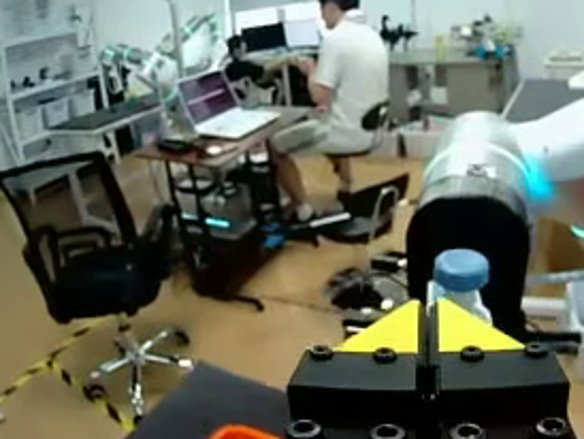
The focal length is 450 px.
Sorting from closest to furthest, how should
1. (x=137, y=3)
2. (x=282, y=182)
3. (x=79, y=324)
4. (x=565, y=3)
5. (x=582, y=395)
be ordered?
(x=582, y=395) < (x=79, y=324) < (x=282, y=182) < (x=565, y=3) < (x=137, y=3)

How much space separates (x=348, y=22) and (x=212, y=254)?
1.407 meters

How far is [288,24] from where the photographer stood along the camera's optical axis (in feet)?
17.702

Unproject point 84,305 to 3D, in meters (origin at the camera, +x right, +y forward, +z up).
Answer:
(-0.707, 1.389, -0.307)

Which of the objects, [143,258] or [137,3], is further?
[137,3]

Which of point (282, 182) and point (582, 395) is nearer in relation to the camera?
point (582, 395)

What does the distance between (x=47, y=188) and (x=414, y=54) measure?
12.164 feet

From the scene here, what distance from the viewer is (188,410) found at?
0.564 meters

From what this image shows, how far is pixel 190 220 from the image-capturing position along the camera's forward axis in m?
2.304

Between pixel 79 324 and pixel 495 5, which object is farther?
pixel 495 5

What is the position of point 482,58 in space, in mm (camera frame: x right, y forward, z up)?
(1433, 3073, 1223)

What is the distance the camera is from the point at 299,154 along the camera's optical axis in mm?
2513

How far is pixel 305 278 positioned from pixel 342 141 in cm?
73.5

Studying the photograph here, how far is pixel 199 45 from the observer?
2.989 m

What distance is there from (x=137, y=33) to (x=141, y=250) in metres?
4.377

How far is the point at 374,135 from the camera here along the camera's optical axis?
235.5 centimetres

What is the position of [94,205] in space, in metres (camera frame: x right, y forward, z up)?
(-0.639, 1.362, 0.017)

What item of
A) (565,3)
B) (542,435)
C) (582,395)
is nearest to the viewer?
(542,435)

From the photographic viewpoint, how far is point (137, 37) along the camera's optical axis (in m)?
4.915

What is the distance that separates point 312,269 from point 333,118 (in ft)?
2.595

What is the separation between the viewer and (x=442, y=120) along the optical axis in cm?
339.9

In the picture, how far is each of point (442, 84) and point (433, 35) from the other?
1.287 meters

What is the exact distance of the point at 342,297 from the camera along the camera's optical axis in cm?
202.6
